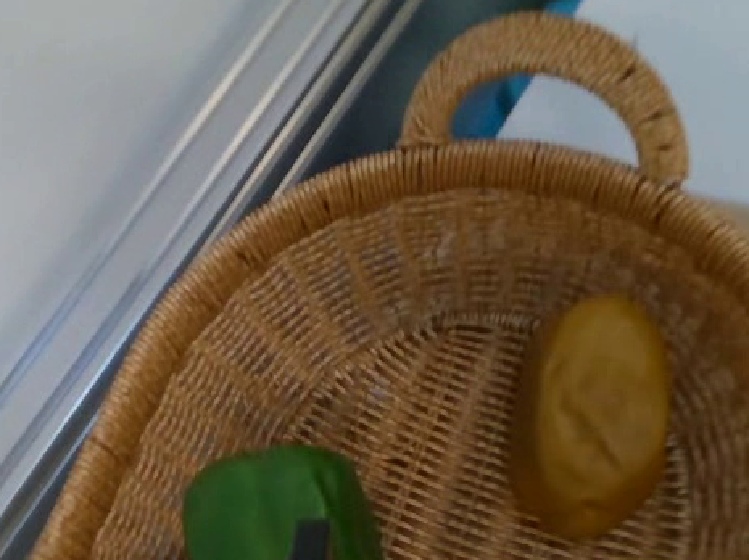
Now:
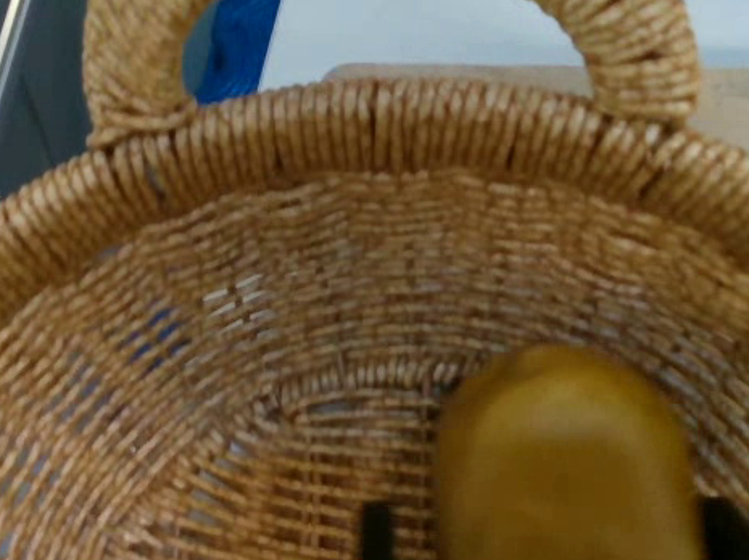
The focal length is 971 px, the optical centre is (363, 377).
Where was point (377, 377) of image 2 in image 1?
[500, 320]
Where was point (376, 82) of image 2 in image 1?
[539, 143]
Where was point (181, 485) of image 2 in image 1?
[374, 352]
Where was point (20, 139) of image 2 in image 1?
hidden
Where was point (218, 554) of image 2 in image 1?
[384, 392]
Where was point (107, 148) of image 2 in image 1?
[404, 149]
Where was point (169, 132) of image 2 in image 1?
[435, 147]
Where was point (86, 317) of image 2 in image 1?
[356, 242]
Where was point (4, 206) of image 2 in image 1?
[348, 163]
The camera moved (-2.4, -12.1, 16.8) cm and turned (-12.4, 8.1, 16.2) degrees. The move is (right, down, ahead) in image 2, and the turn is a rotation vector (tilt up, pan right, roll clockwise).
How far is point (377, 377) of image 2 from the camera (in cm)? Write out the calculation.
In image 1: (500, 320)
Lens distortion: small
Without the rotation = (500, 320) rotated by (12.4, -8.1, -16.2) degrees = (314, 89)
Disparity in y = 89 - 377 = -288 px
Pixels from centre = 89 - 377 = -288 px
Depth = (focal length * move down - pixels from centre * move ahead) / disparity = (971 * (-12.1) - (-288) * 16.8) / (-288) = (-11749.1 - (-4838.4)) / (-288) = -6910.7 / (-288) = 24.0 cm
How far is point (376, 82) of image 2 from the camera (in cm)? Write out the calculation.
In image 1: (539, 143)
Lens distortion: small
Without the rotation = (539, 143) rotated by (12.4, -8.1, -16.2) degrees = (302, -113)
Disparity in y = -113 - 82 = -195 px
Pixels from centre = -113 - 377 = -490 px
Depth = (focal length * move down - pixels from centre * move ahead) / disparity = (971 * (-12.1) - (-490) * 16.8) / (-195) = (-11749.1 - (-8232)) / (-195) = -3517.1 / (-195) = 18.0 cm
